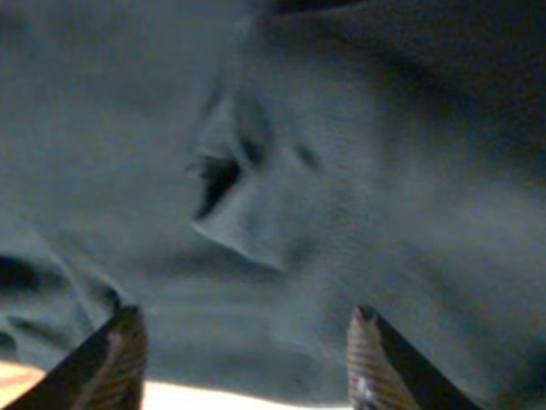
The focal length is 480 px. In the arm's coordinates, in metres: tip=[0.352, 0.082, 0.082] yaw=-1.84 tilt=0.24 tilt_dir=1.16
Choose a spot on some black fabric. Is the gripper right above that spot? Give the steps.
Black fabric: at (244, 145)
Going straight down, the gripper lands at: (300, 193)
Gap right in the picture ≈ -0.020 m
Gap up in the picture ≈ 0.014 m
Picture right, in the arm's axes = (cos(yaw), sin(yaw)) = (cos(-1.84), sin(-1.84)) = (-0.266, -0.964)
Picture up, in the arm's axes = (-sin(yaw), cos(yaw)) = (0.964, -0.266)
Move = gap right × picture right + gap up × picture up = -0.020 × (-0.266, -0.964) + 0.014 × (0.964, -0.266) = (0.019, 0.016) m
Goal = tip + move = (0.352, 0.082) + (0.019, 0.016) = (0.371, 0.098) m
Distance to move = √(0.019² + 0.016²) = 0.025 m
Lined up (within 0.02 m)? 0.025 ≥ 0.02, so no
